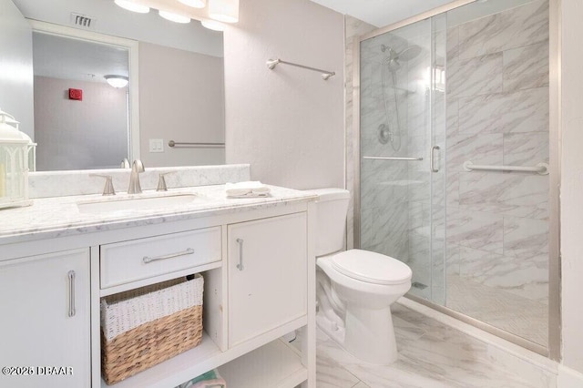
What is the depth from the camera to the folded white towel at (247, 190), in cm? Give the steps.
Edges: (225, 189), (270, 188)
Real size across the view: about 18.4 cm
Size in pixels = sqrt((270 - 225)^2 + (189 - 188)^2) = 45 px
Focal length: about 330 px
Distance from the camera = focal length * real size / size in pixels = 330 * 18.4 / 45 = 134.9 cm
